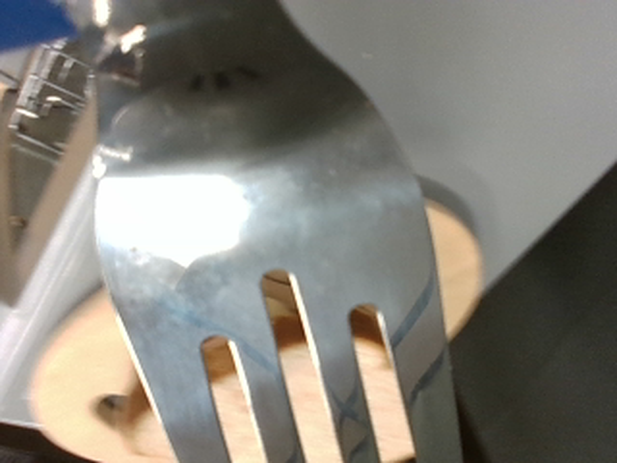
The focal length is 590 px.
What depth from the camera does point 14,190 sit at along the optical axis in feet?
0.940

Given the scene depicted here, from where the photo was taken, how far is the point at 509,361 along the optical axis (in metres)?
0.456

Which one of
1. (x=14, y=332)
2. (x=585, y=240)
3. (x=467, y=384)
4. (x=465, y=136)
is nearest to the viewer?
(x=465, y=136)

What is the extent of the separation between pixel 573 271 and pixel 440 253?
235 millimetres

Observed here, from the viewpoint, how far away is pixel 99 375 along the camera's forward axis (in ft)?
0.811

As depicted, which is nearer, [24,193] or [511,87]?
[511,87]

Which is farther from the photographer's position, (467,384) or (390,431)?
(467,384)

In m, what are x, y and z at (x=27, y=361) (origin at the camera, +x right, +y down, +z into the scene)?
(-0.127, 0.058, 0.261)

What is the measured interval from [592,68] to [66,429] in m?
0.263

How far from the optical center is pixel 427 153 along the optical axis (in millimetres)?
229

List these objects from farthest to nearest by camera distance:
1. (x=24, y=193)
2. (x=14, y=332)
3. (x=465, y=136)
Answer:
(x=24, y=193) > (x=14, y=332) > (x=465, y=136)

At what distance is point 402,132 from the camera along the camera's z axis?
22.1 cm

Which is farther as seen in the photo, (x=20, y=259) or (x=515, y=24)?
(x=20, y=259)

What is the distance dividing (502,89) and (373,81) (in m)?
0.050

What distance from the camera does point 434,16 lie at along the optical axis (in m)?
0.196

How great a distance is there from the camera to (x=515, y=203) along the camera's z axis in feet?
0.836

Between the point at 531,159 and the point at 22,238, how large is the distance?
0.716 feet

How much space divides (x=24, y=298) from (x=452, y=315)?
0.599ft

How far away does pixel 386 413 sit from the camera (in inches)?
9.03

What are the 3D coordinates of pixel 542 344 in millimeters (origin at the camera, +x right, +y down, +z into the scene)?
(165, 85, 436)

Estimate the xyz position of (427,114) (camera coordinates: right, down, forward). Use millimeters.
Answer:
(41, -42, 219)

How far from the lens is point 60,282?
0.780ft
